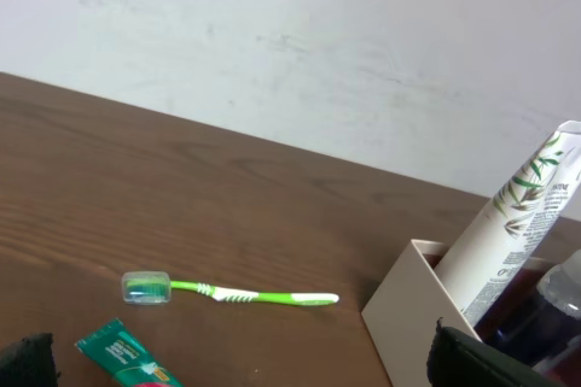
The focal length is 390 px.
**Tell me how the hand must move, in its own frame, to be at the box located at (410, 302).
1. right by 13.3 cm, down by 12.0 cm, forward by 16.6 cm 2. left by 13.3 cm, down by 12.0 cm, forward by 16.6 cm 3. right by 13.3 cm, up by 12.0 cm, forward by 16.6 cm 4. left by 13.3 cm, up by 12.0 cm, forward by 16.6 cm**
1. right by 13.3 cm, down by 12.0 cm, forward by 16.6 cm

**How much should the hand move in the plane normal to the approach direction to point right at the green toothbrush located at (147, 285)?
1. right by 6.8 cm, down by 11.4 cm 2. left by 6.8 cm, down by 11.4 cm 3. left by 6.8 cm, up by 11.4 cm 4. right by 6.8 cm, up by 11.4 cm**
2. left by 6.8 cm, down by 11.4 cm

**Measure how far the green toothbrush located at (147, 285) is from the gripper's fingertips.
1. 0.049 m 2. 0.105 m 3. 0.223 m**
3. 0.223 m

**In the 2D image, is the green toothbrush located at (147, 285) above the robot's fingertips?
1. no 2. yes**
2. yes

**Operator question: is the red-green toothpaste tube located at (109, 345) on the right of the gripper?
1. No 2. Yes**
1. No

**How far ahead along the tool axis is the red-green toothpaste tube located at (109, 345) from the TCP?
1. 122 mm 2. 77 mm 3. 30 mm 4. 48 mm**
1. 122 mm

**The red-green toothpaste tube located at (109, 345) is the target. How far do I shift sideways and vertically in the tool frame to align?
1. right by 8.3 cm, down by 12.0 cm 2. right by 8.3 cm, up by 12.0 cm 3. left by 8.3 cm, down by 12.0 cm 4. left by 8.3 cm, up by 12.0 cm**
3. left by 8.3 cm, down by 12.0 cm

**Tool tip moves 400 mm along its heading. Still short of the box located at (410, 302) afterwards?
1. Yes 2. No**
2. No

